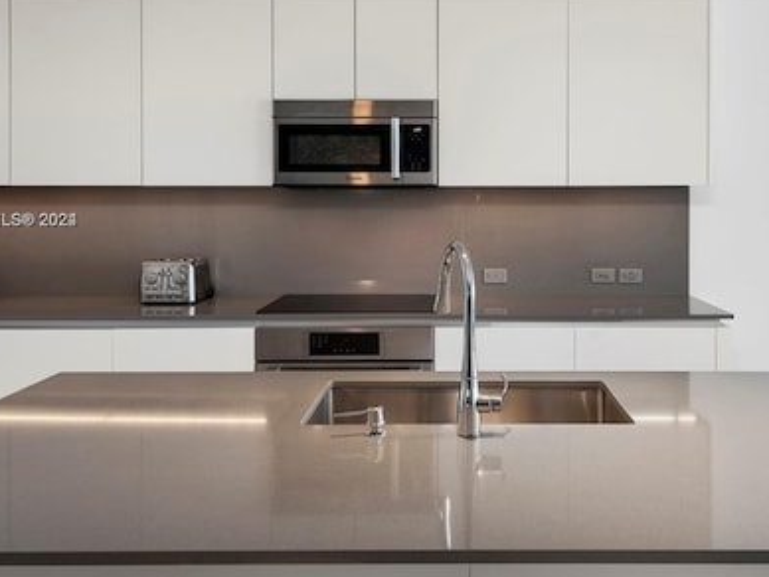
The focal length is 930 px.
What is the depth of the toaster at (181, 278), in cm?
393.8
